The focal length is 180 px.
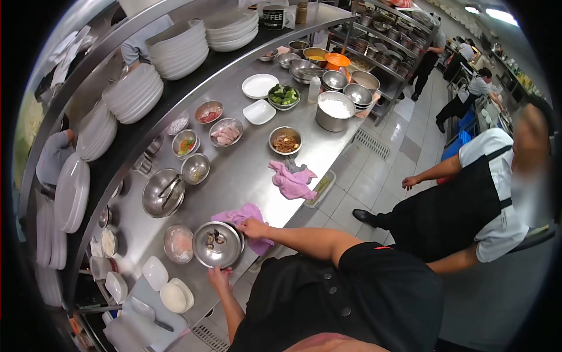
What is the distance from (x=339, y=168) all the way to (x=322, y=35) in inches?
120.97

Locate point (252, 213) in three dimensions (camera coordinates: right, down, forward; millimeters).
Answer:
(-150, 150, 746)

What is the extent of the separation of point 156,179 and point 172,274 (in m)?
0.487

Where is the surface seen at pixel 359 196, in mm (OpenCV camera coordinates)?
(738, 191, 1759)

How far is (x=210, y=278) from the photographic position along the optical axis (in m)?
0.520

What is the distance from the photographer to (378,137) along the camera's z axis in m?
2.074

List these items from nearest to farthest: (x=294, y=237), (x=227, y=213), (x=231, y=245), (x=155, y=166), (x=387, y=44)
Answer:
(x=294, y=237), (x=231, y=245), (x=227, y=213), (x=155, y=166), (x=387, y=44)

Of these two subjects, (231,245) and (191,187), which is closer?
(231,245)

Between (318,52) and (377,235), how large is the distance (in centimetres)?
170.5

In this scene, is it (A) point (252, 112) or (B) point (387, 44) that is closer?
(A) point (252, 112)

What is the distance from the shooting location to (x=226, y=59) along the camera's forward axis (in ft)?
1.398

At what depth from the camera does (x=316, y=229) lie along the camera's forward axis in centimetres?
47.5

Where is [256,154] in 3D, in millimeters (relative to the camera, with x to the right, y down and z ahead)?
(-157, -115, 867)

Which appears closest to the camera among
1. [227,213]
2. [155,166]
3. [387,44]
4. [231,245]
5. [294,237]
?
[294,237]

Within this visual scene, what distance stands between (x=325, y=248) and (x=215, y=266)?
386 mm

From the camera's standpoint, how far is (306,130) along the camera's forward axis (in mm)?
932

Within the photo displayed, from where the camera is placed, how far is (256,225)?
59.9 centimetres

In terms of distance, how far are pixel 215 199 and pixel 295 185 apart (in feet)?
1.201

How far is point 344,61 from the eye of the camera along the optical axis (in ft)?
3.261

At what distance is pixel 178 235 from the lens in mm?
671

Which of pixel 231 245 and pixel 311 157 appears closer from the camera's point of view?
pixel 231 245

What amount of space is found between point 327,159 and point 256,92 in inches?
22.66

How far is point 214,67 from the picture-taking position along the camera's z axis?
409 millimetres
